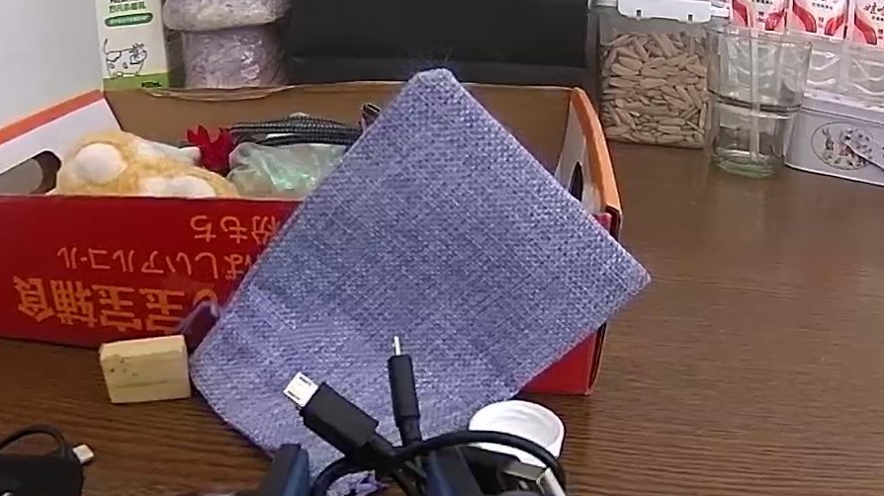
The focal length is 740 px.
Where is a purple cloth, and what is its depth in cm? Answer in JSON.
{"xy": [441, 237], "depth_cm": 23.5}
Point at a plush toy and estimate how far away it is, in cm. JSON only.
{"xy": [106, 161], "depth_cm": 33.9}
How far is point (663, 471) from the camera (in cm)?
22.3
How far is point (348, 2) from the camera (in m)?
0.61
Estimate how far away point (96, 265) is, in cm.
28.1
